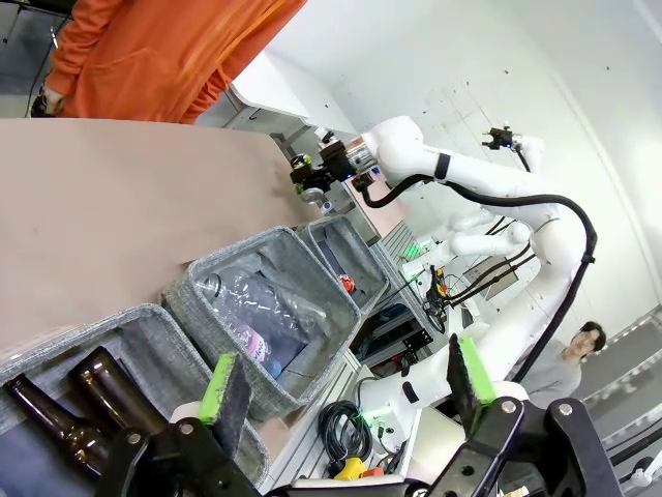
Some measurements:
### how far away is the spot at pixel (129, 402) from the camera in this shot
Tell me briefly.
About 1 ft from the camera.

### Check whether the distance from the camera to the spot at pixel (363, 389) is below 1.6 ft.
nope

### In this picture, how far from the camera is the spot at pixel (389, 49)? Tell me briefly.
9 ft, roughly.

